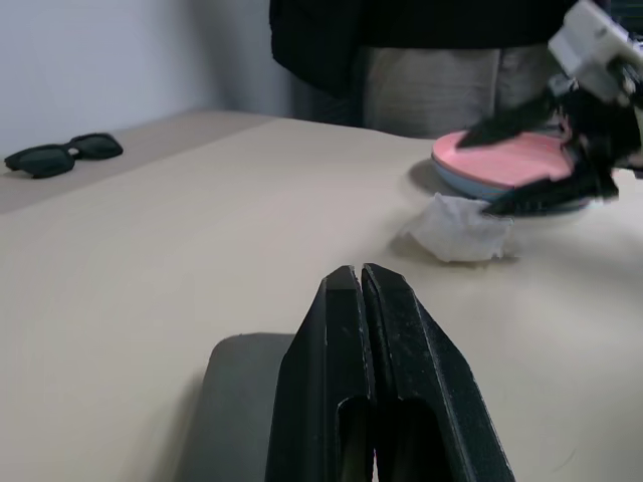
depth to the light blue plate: 39.5 centimetres
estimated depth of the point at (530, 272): 29.0 centimetres
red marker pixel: Not visible
